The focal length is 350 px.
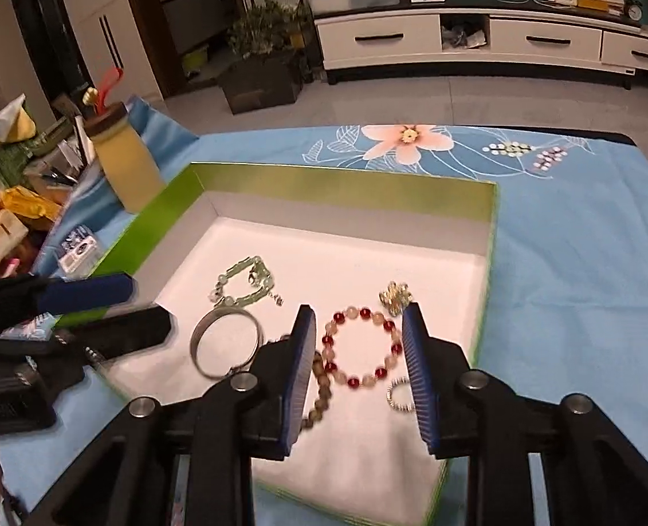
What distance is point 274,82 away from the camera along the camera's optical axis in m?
1.555

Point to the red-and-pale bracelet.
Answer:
(364, 348)

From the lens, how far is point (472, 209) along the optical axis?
0.727 feet

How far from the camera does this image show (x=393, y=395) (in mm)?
202

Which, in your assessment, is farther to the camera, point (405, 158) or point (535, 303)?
point (405, 158)

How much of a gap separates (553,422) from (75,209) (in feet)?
1.645

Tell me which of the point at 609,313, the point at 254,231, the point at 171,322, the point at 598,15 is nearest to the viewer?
the point at 171,322

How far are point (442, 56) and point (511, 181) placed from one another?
1.455m

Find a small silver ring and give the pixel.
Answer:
(400, 394)

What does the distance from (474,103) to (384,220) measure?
1.348 metres

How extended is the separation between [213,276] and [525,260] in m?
0.262

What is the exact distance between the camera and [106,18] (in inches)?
71.34

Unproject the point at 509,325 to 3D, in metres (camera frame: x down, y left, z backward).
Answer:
(0.045, -0.123, -0.212)

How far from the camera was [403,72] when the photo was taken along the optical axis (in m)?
1.573

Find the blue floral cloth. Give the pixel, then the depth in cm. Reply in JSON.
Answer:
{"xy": [596, 265], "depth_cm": 21.6}

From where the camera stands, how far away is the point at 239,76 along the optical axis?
1552mm

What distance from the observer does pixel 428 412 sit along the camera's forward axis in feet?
0.248

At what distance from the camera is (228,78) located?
5.131ft

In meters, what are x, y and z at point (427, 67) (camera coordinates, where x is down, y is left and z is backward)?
(-0.972, -0.502, -1.511)

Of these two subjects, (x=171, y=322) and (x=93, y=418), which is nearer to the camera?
(x=171, y=322)
